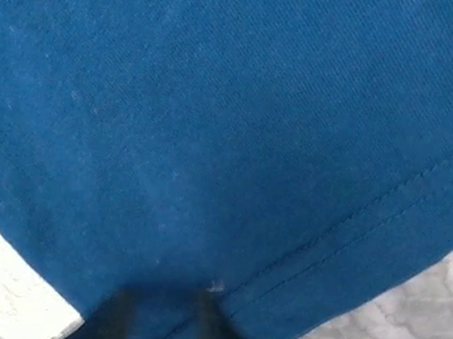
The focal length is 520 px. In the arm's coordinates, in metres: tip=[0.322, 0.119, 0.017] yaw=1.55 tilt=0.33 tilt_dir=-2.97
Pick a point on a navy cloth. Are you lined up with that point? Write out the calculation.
Navy cloth: at (274, 116)
Spot straight below the gripper: (161, 293)
Offset right in the picture ~ 0.028 m
Offset up in the picture ~ 0.056 m
Picture right, in the arm's axes = (cos(yaw), sin(yaw)) = (cos(1.55), sin(1.55)) = (0.021, 1.000)
Picture up, in the arm's axes = (-sin(yaw), cos(yaw)) = (-1.000, 0.021)
Move = offset right * picture right + offset up * picture up = 0.028 * (0.021, 1.000) + 0.056 * (-1.000, 0.021) = (-0.055, 0.029) m
Goal = tip + move = (0.322, 0.119) + (-0.055, 0.029) = (0.267, 0.148) m
Length of the move = sqrt((-0.055)**2 + 0.029**2) = 0.062 m
Lined up (within 0.02 m)? 0.062 >= 0.02, so no
